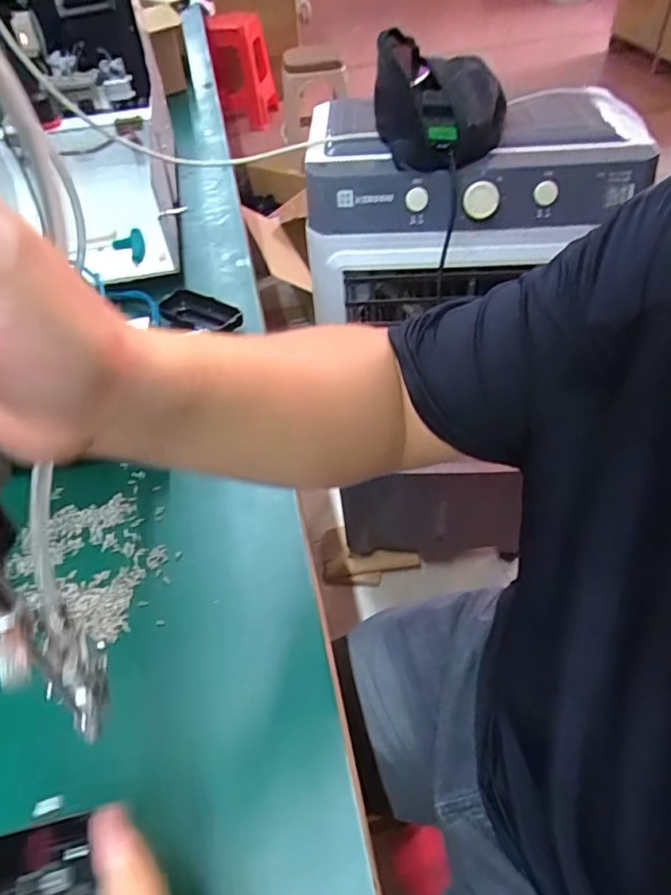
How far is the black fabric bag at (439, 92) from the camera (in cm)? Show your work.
Edge pixels: (400, 29), (400, 168)
Real size ~ 16.9 cm
Size in pixels = 168 - 29 = 139 px
Focal length ~ 570 px
Distance from the camera = focal length * real size / size in pixels = 570 * 16.9 / 139 = 69.3 cm
